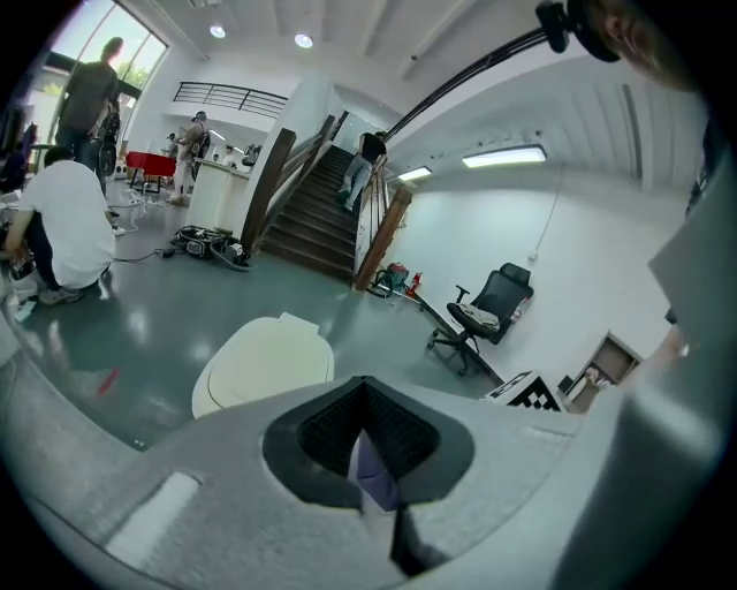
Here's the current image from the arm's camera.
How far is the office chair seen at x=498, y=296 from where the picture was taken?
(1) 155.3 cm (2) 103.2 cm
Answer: 1
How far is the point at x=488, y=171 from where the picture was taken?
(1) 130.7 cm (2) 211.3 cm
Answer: 2
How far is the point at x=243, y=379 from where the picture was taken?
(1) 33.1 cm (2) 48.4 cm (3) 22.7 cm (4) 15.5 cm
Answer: 3
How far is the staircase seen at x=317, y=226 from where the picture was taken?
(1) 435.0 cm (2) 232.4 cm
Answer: 2
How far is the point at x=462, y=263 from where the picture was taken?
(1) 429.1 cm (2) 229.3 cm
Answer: 2
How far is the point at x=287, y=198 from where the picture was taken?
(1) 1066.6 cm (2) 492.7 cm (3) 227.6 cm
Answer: 3
